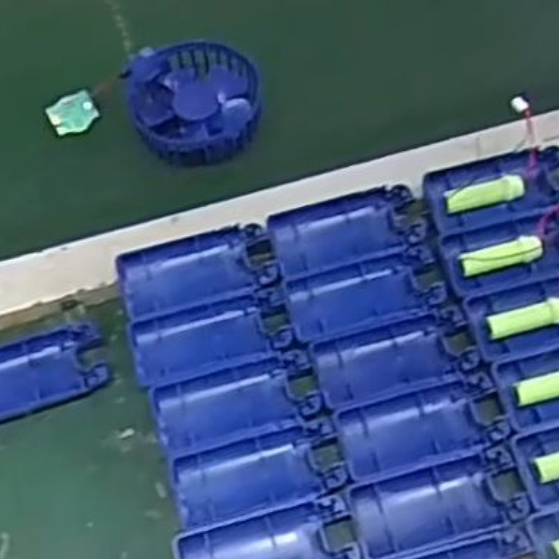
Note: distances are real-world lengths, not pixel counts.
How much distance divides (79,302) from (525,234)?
280 millimetres

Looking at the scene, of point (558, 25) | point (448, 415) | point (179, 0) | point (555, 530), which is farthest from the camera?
point (179, 0)

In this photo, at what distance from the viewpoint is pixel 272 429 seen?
1.681 ft

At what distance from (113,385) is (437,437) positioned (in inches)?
7.62

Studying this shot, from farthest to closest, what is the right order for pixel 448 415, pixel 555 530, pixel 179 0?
pixel 179 0
pixel 448 415
pixel 555 530

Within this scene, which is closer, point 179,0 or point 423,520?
point 423,520

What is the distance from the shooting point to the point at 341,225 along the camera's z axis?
23.00 inches

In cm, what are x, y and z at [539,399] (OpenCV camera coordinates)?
(14.6, 6.8, 50.9)

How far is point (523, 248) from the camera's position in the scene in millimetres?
554

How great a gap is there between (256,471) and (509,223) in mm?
222

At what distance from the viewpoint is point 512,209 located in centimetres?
57.9

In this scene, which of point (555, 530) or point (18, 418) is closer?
point (555, 530)

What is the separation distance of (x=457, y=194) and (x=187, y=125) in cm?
18.6

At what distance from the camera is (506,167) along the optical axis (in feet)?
1.926

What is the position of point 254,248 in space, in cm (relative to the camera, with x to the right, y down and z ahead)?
(-1.5, -1.9, 57.6)

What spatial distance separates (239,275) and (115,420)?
11.6 cm

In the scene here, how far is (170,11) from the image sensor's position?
1.044 metres

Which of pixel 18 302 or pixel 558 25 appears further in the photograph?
pixel 558 25

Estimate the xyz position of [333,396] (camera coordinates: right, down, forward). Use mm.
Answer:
(31, 68, 525)

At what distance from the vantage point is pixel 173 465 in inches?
20.00

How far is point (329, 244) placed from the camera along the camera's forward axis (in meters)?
0.576

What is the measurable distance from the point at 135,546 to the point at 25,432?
9.5 centimetres

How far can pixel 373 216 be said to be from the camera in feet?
1.911
